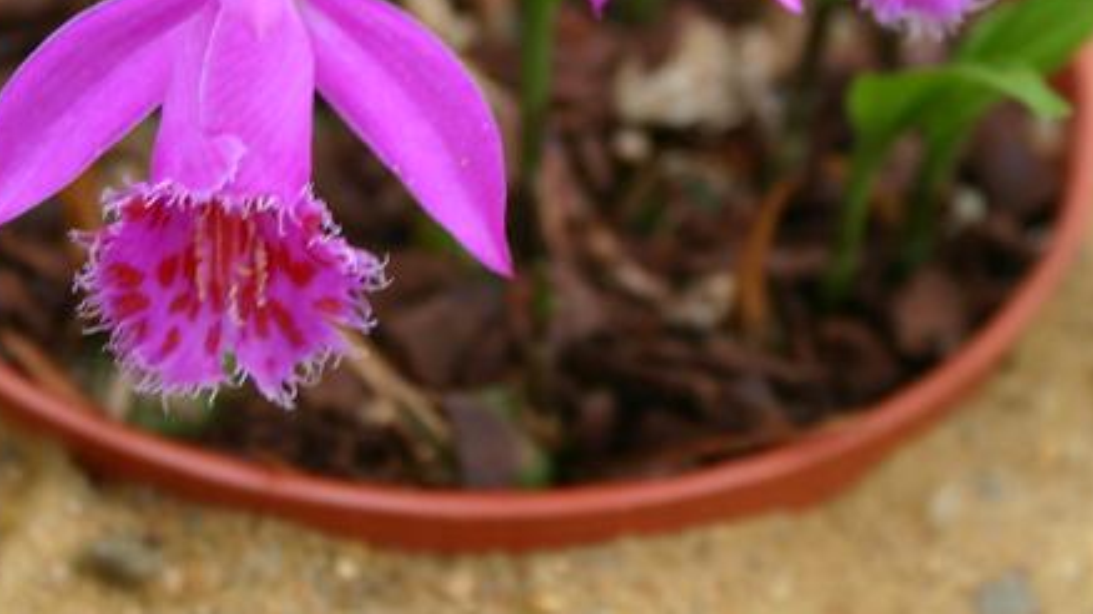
As far as I can tell, the surface at <655, 240> is 18.4 inches from the camera.
Of the terracotta plastic pot near <368, 502> and the purple orchid flower near <243, 101>, the one farther from the camera is the terracotta plastic pot.
From the purple orchid flower near <243, 101> to the terracotta plastic pot near <368, 502> it is 3.4 inches.
Between the white fringe on lip near <245, 205> and the surface at <764, 310>, the object deeper in the scene is the surface at <764, 310>.
The surface at <650, 38> has a depth from the camera of 19.4 inches.
